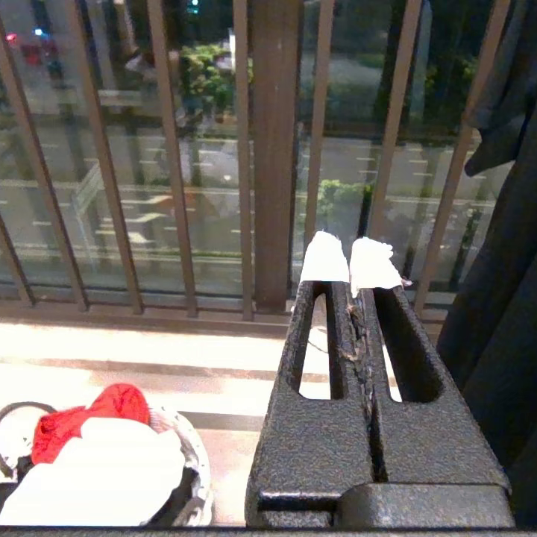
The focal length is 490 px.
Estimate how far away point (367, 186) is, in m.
0.910
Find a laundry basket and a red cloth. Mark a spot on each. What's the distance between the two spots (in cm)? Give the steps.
Laundry basket: pixel (195, 463), depth ≈ 86.4 cm
Red cloth: pixel (81, 414), depth ≈ 87.9 cm
Gap across the image ≈ 22.6 cm
Depth gap = 87.9 - 86.4 = 1.5 cm
Straight-line distance = √(gap across the image² + depth gap²) = √(22.6² + 1.5²) = 22.6 cm
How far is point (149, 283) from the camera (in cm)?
111.6
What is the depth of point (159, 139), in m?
0.868
